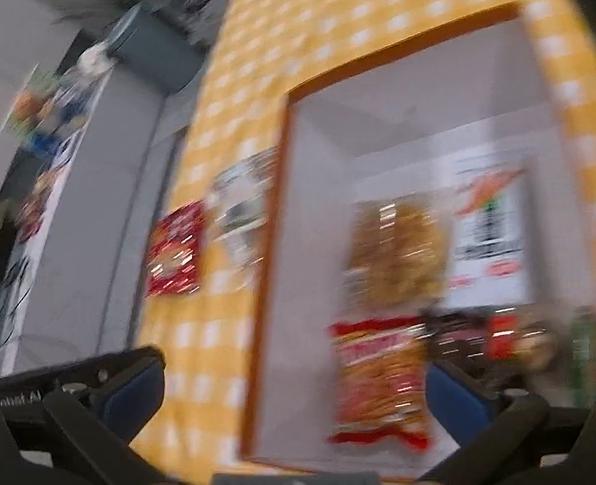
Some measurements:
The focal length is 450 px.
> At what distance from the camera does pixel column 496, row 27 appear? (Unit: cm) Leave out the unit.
28
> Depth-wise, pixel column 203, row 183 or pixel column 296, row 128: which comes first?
pixel column 296, row 128
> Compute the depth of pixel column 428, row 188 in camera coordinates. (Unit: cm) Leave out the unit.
38
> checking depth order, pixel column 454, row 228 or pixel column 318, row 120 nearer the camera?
pixel column 454, row 228
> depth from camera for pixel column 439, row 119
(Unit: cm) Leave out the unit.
38
